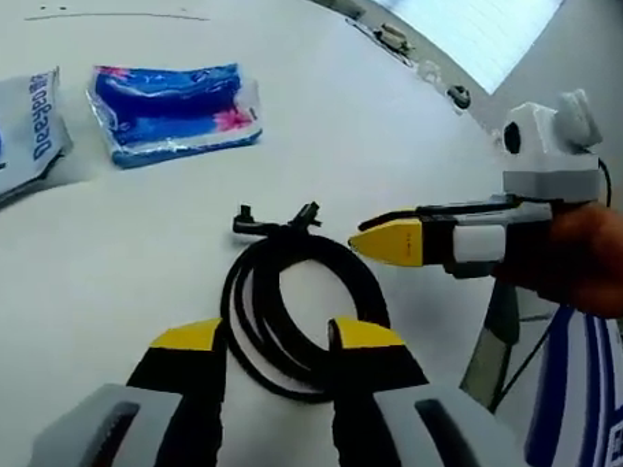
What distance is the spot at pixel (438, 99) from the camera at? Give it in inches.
37.6 inches

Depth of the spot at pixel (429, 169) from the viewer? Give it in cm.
41.7 centimeters

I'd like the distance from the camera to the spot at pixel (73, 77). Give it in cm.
15.2 centimeters

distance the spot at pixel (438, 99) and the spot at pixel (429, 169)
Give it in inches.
29.4 inches

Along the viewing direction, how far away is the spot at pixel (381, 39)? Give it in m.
1.174 meters

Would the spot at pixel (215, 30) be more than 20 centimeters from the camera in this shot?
yep

